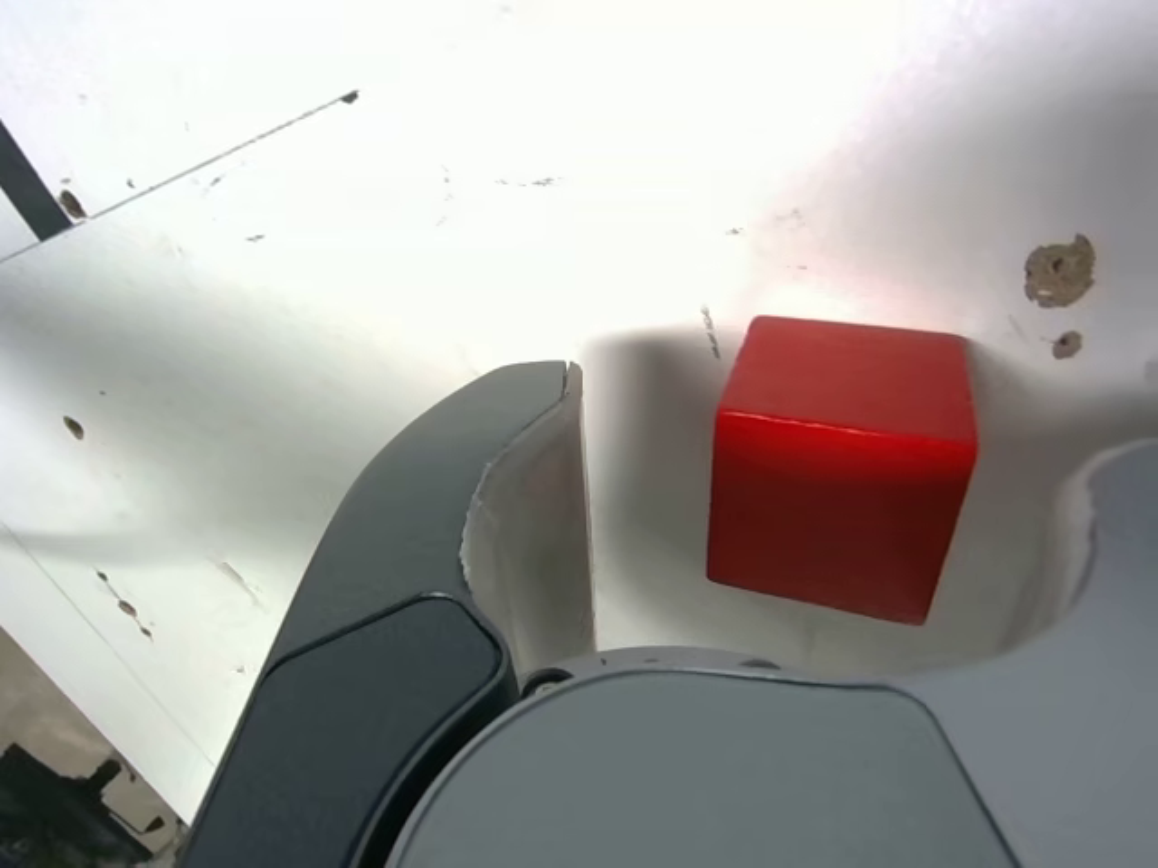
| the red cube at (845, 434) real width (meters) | 0.039 |
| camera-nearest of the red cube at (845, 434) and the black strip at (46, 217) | red cube |
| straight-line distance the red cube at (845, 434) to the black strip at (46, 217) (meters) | 0.238 |
